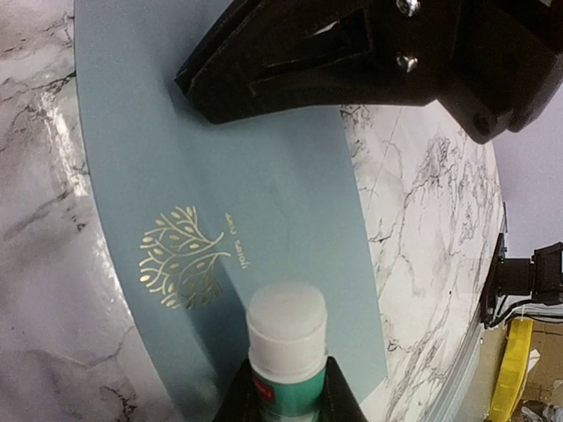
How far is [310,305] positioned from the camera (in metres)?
0.06

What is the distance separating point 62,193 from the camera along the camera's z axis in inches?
2.45

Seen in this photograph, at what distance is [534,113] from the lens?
0.218 ft

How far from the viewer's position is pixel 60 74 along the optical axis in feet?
0.20

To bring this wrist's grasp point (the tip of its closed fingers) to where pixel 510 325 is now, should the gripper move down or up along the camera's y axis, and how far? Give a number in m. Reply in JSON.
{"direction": "down", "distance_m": 0.236}

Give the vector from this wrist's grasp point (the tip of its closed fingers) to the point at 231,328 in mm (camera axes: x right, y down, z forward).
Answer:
(-19, -16, 0)

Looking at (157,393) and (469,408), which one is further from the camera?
(469,408)

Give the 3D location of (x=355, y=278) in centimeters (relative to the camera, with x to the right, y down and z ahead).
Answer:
(3.3, 3.0, 13.9)

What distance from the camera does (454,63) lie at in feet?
0.24

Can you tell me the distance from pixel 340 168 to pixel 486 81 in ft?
0.25

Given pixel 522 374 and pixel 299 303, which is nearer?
pixel 299 303

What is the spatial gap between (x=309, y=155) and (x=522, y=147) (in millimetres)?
585

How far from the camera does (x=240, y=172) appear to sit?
9.9 centimetres

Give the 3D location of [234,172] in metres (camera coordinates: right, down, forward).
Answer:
(-0.018, -0.015, 0.098)

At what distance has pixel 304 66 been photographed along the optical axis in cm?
8.2

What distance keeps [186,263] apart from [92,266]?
0.03 metres

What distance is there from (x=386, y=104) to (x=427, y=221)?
0.14 meters

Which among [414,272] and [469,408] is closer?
[414,272]

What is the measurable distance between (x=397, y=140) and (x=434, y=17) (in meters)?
0.12

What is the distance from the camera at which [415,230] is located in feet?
0.61

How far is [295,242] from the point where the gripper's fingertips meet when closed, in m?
0.05

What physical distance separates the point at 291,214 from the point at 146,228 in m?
0.06

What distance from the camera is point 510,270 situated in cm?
37.3

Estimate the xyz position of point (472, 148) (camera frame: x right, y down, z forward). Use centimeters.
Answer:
(24.0, -8.9, 32.6)

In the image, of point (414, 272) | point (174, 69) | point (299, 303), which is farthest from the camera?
point (414, 272)

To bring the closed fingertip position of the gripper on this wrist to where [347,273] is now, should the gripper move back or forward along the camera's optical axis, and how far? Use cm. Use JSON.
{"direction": "forward", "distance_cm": 4.1}

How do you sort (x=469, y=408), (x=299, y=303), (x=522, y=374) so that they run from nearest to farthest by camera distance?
(x=299, y=303) < (x=469, y=408) < (x=522, y=374)
